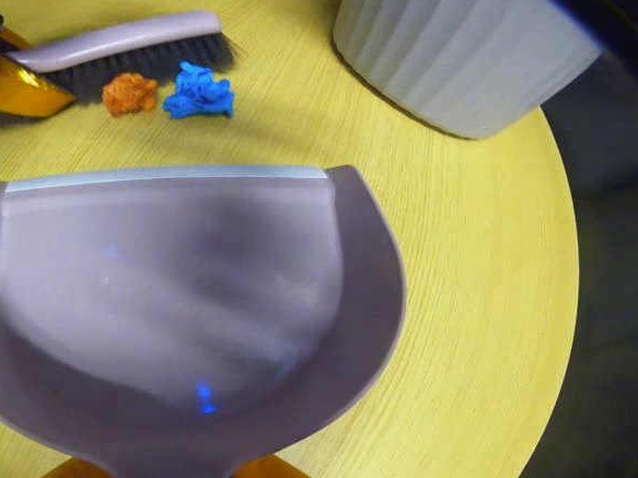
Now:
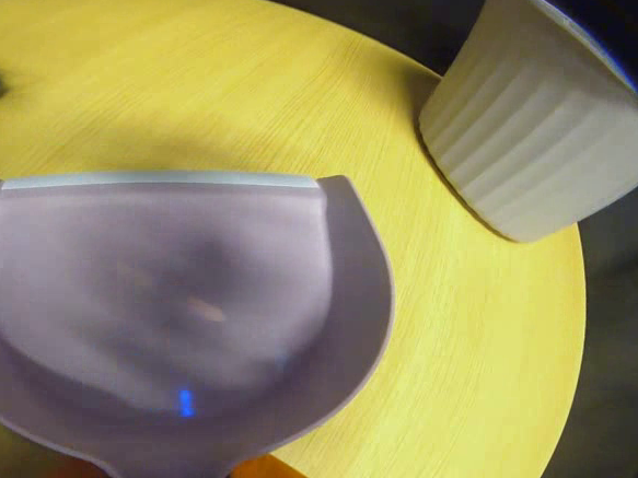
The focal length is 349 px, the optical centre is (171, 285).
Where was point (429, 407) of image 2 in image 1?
hidden
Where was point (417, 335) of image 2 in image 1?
hidden
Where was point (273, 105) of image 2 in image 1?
hidden
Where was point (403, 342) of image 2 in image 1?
hidden
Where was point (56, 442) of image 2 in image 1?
on the gripper
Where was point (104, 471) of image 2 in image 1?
on the gripper
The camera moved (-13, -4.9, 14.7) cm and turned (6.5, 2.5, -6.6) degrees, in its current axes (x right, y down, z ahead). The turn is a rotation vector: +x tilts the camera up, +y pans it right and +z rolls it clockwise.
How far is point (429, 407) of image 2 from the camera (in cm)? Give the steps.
Same point in image 1: hidden, so can't triangulate
Depth by eye ≈ 16.2 cm
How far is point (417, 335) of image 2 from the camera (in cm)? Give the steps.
Same point in image 1: hidden, so can't triangulate
Depth by eye ≈ 17.6 cm
